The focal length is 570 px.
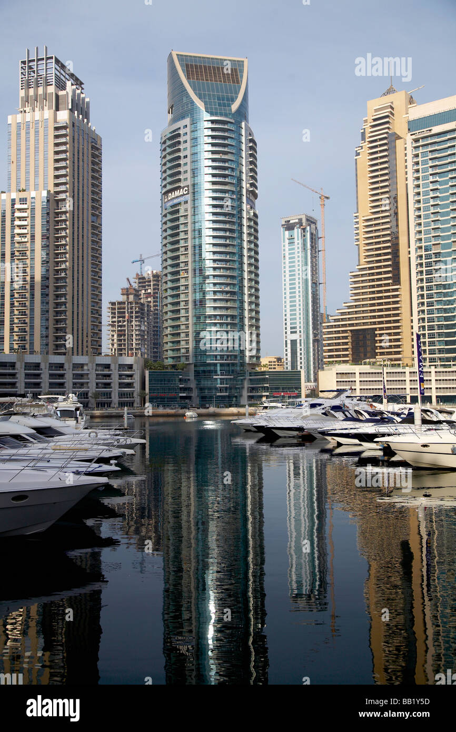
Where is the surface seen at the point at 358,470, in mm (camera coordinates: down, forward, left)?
(6803, 37469, -8525)

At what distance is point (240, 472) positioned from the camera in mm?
38031

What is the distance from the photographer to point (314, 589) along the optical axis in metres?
15.1

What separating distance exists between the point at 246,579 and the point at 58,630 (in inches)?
214

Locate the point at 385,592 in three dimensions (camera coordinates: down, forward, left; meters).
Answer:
(5.73, 14.50, -3.99)

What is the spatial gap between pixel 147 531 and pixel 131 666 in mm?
10965

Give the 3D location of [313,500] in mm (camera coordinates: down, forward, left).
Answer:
(6507, 27812, -4155)

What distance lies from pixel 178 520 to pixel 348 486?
1139 cm

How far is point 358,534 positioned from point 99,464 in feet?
41.9

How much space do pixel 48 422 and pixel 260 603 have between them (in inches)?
1386

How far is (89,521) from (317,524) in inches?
372

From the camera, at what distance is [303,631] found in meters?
12.3

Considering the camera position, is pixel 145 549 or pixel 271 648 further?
pixel 145 549

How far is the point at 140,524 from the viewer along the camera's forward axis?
23047 mm

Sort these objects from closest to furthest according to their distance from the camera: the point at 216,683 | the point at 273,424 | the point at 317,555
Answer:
the point at 216,683
the point at 317,555
the point at 273,424

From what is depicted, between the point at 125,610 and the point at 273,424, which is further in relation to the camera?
the point at 273,424

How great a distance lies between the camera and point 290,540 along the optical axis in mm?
20438

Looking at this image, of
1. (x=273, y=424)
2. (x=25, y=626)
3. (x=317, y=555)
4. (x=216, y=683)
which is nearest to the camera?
(x=216, y=683)

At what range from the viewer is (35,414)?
172ft

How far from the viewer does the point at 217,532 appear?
2139cm

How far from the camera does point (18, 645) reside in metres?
11.8

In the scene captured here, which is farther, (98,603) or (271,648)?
(98,603)

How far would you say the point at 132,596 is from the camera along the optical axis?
48.4ft
